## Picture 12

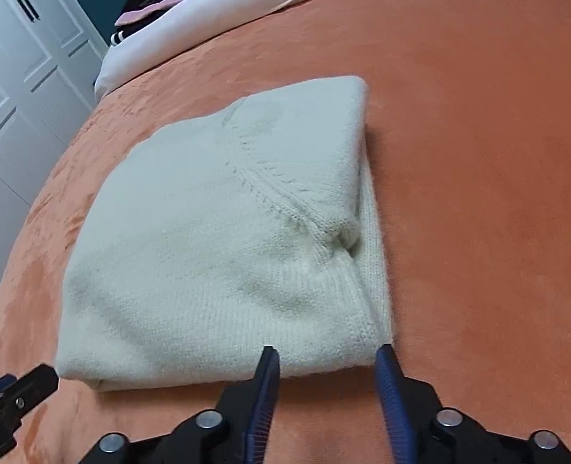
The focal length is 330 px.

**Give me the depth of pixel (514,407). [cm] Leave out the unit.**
12.5

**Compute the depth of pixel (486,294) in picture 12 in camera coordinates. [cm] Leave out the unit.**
16.9

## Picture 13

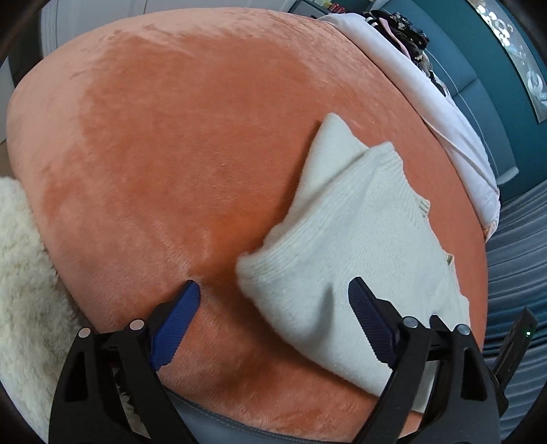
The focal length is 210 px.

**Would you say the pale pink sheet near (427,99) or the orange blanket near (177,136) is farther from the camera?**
pale pink sheet

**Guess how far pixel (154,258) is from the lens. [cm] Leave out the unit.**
9.9

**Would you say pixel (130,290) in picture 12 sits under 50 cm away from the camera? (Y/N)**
Y.

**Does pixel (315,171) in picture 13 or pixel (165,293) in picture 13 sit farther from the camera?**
pixel (315,171) in picture 13

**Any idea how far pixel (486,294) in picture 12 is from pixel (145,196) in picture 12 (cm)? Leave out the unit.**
25.3

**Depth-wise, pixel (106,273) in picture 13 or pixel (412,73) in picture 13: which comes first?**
pixel (106,273) in picture 13

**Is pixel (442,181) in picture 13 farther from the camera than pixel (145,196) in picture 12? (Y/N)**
Y.

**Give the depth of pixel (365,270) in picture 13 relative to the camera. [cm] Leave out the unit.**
15.0

